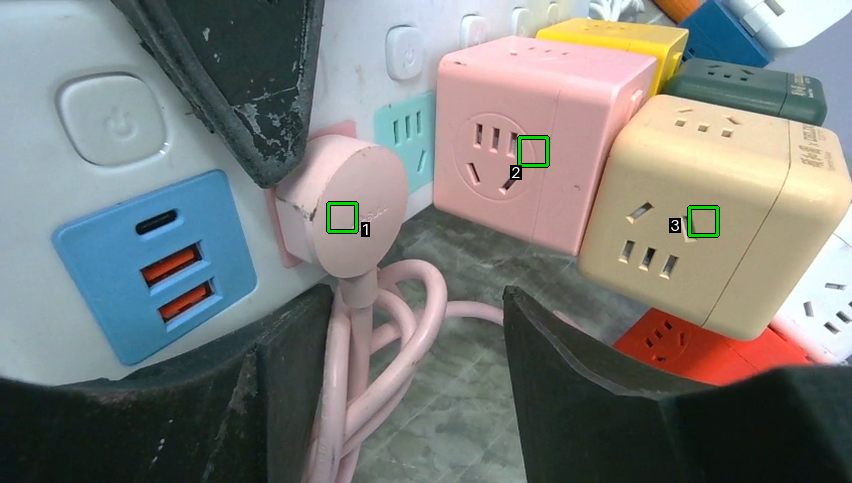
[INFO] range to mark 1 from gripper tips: 5.3 centimeters
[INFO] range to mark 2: 13.9 centimeters
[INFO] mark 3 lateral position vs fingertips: 8.1 centimeters right
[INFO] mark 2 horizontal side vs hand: Right
